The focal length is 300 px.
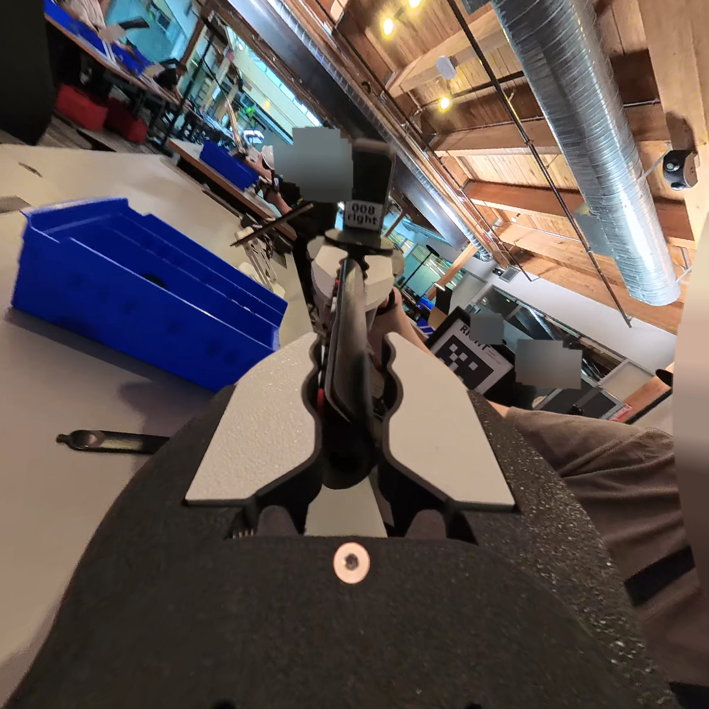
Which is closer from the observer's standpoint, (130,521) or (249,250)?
(130,521)

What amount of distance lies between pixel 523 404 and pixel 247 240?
1.290 meters

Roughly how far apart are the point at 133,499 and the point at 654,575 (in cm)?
43.9

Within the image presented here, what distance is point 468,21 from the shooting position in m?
3.042

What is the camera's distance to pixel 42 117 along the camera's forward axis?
1.036 metres

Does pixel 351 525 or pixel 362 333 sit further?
pixel 351 525

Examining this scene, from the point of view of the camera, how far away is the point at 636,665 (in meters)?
0.043

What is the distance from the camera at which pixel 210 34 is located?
4656 millimetres

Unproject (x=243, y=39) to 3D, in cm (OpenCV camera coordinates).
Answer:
(-178.2, -506.3, 477.8)

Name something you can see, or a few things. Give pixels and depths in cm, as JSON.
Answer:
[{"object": "blue bin", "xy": [134, 291], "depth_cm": 30.3}, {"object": "black remote", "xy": [345, 368], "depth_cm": 11.3}, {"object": "grey table", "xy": [76, 383], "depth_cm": 28.1}]

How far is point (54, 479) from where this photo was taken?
0.708 ft

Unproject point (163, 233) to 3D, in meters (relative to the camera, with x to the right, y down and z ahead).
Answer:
(-0.292, -0.186, 0.456)

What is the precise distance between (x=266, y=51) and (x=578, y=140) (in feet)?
17.250

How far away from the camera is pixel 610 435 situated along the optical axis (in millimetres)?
380

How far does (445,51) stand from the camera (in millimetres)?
3422

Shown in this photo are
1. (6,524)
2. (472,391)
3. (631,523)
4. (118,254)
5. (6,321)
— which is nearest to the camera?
(472,391)

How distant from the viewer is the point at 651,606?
27.2 centimetres

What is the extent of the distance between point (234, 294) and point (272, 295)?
6.5 cm
